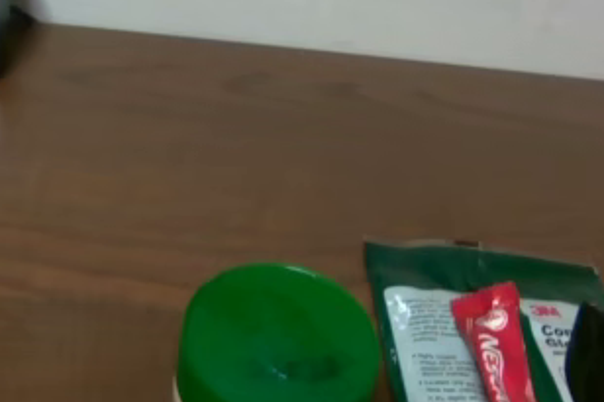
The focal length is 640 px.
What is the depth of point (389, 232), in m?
0.39
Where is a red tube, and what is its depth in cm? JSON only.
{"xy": [487, 310], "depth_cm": 30.3}
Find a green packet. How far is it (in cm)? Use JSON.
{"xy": [426, 271], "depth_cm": 35.5}
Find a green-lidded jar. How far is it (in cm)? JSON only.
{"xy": [277, 367], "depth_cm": 19.7}
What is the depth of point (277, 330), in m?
0.21
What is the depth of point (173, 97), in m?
0.51
